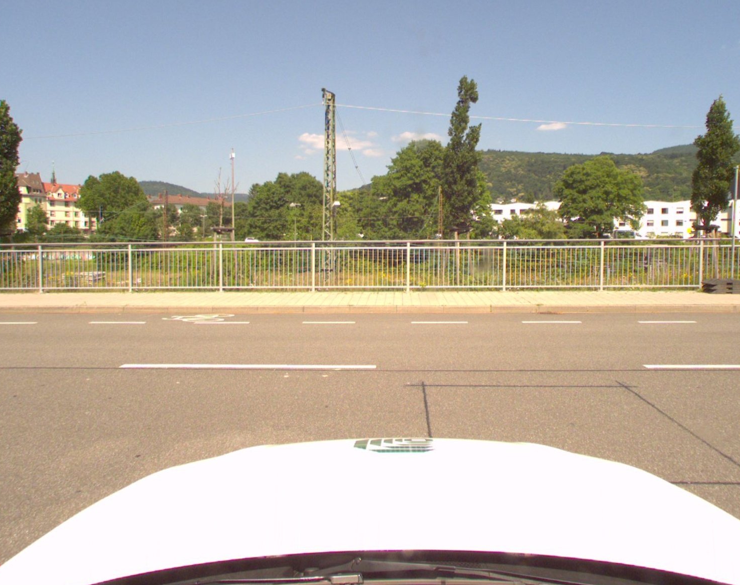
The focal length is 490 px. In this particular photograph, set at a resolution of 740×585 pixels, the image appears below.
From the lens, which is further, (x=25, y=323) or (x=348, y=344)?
(x=25, y=323)

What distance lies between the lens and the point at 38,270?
45.4ft

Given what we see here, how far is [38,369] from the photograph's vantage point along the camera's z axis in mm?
5547

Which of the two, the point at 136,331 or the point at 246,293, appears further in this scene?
the point at 246,293

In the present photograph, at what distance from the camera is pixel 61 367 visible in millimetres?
5613

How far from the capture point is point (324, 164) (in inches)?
1057

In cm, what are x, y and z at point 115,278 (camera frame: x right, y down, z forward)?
(-726, -44, 1425)

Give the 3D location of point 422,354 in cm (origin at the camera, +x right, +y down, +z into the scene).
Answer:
(65, 72, 592)

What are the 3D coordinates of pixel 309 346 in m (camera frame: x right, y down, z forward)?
(-0.78, 0.68, 6.47)

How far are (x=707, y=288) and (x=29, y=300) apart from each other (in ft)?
51.8

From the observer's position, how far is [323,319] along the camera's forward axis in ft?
28.7

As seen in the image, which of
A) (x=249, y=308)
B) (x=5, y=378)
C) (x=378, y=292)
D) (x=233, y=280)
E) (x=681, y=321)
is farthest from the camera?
(x=233, y=280)

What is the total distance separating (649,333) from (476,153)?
25.9ft

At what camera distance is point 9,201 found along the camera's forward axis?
1504 centimetres

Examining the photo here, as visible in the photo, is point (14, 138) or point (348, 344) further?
point (14, 138)

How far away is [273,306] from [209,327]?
8.80ft

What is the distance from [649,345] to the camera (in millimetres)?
6236

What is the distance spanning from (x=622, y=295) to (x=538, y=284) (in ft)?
6.89

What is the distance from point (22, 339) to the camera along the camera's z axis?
719 cm

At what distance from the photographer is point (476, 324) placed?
8026 millimetres

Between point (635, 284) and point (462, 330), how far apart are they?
7.57m

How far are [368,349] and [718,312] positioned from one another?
7.25 m

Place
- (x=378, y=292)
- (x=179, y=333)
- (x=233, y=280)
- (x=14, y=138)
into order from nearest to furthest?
(x=179, y=333) < (x=378, y=292) < (x=233, y=280) < (x=14, y=138)
